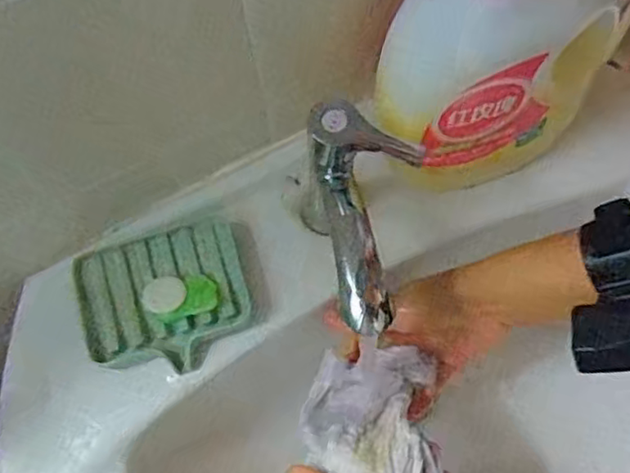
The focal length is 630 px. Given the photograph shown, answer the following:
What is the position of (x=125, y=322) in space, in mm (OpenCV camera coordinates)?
(-125, 57, 412)

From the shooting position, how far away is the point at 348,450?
0.371m

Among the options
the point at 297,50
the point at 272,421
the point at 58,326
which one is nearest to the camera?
the point at 297,50

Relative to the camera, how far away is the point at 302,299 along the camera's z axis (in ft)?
1.441

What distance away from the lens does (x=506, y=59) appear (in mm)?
316

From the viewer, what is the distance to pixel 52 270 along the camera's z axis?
445 millimetres

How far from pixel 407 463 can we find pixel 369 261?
119mm

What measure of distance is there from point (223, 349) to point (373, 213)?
14.0 cm

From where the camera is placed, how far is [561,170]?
0.448m

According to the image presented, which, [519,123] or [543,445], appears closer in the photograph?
[519,123]

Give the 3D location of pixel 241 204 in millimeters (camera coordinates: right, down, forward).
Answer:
(-53, -23, 452)

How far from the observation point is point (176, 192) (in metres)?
0.443

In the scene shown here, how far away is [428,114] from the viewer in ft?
1.161

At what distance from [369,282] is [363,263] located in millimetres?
12

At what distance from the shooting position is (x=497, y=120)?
0.371 meters

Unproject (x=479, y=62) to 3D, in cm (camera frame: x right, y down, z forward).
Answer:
(8.5, -8.9, 32.2)

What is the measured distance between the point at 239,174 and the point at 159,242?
0.076 meters

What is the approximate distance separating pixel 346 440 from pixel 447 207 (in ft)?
0.583

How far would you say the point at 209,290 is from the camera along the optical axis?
0.407 meters

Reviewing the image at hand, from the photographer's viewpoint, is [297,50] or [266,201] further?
[266,201]

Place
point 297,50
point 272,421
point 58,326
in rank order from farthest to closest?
point 272,421, point 58,326, point 297,50

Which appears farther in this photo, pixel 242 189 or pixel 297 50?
pixel 242 189
